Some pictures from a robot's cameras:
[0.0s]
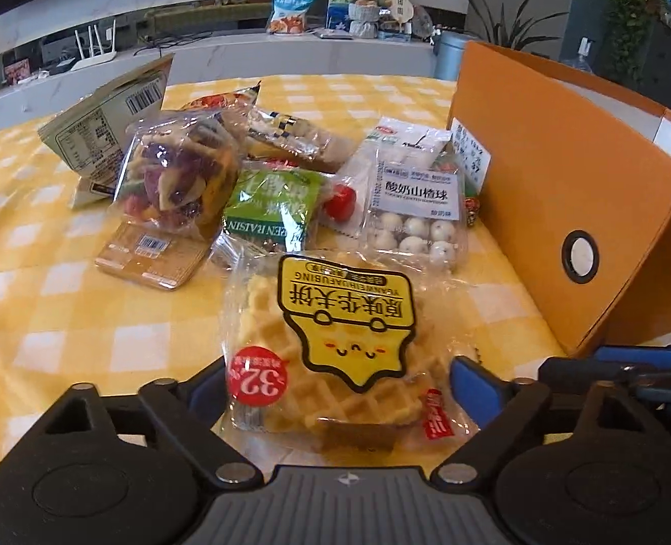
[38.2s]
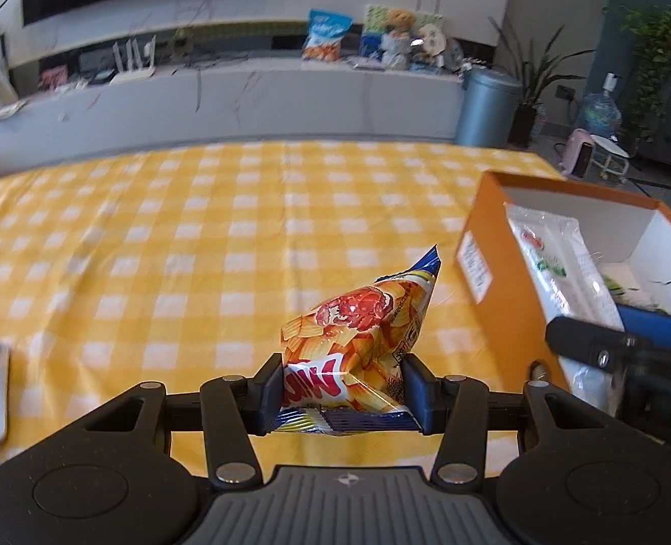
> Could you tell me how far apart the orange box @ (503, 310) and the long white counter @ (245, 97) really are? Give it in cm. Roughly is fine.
144 cm
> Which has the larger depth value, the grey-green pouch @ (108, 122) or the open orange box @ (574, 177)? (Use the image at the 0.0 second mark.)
the grey-green pouch
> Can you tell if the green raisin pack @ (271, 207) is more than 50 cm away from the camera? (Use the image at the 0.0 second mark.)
no
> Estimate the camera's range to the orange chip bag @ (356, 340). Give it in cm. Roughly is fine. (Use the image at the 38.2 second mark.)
13 cm
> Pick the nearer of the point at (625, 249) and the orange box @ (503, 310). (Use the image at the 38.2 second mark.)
the orange box @ (503, 310)
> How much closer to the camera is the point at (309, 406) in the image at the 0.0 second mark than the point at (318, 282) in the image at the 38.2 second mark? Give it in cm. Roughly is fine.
24 cm
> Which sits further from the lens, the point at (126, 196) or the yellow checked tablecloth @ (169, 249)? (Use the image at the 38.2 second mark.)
the point at (126, 196)
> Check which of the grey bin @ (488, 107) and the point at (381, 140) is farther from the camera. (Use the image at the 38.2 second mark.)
the point at (381, 140)
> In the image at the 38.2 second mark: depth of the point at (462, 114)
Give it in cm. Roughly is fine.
151 cm
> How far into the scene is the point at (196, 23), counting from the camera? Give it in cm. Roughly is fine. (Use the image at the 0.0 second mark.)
136 cm
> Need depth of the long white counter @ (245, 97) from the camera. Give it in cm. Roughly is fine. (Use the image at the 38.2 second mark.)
140 cm
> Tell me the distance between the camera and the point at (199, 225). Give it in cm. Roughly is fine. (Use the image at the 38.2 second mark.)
41 cm
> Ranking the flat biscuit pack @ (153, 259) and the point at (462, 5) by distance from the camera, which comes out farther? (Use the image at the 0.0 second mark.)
the point at (462, 5)
